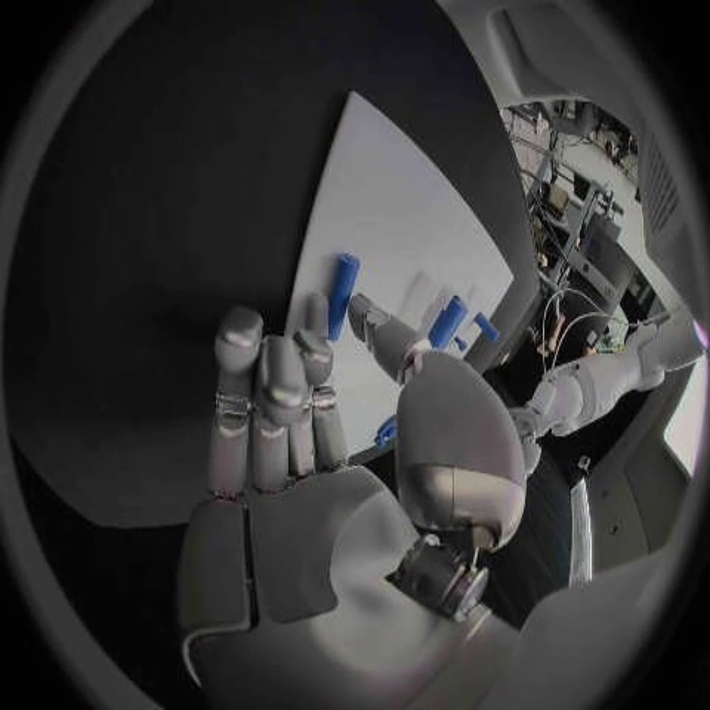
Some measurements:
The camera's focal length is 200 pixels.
Straight-line distance, pixel <207, 249> to the peg at <343, 275>? I need it in millimetres. Number only.
83

the camera and the peg at <343, 275> less than 85 mm apart? Yes or no?
no

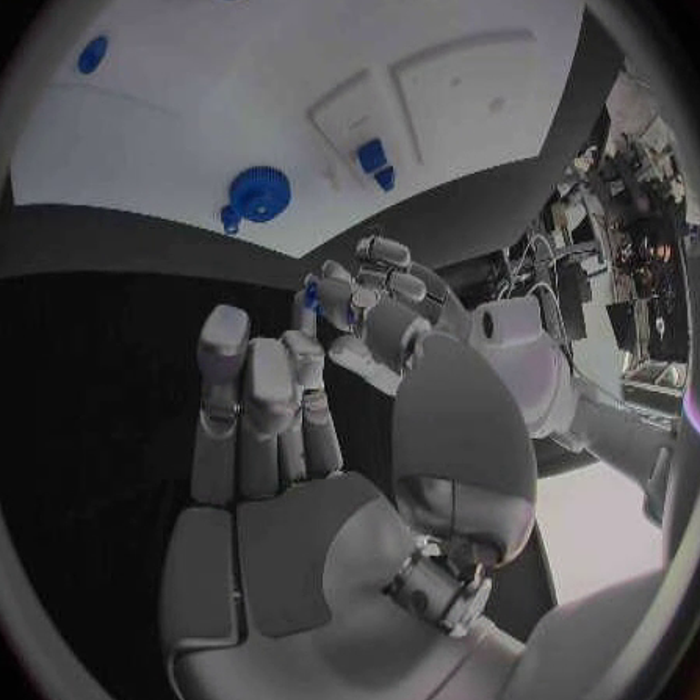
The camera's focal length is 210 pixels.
Straight-line distance, pixel <296, 218> to the blue gear at <260, 191>? I need it in millimetres. Number only.
80

the camera and pixel <268, 268> less than 200 mm apart? Yes or no?
no

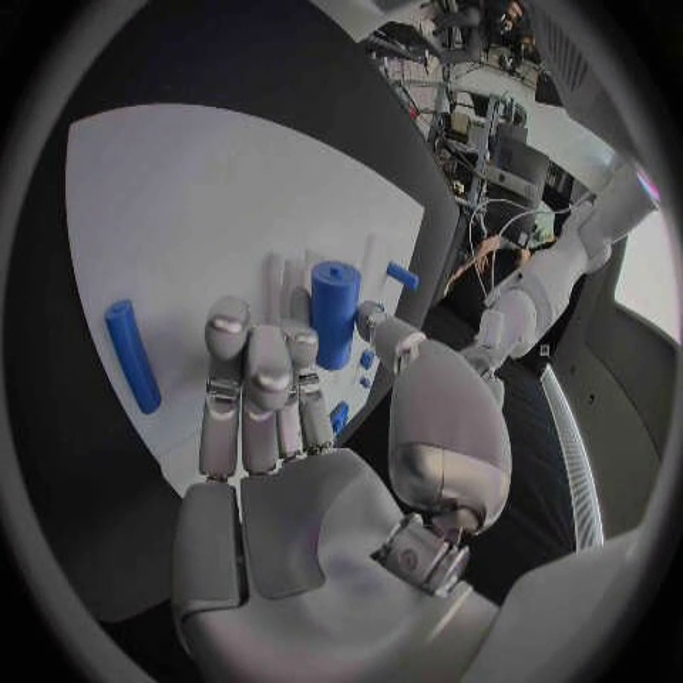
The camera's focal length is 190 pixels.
Straight-line distance, pixel <168, 374> to pixel <214, 187>? I need it in millimetres. Number only.
93

the camera and pixel <384, 138> less than 77 mm apart? Yes or no?
no

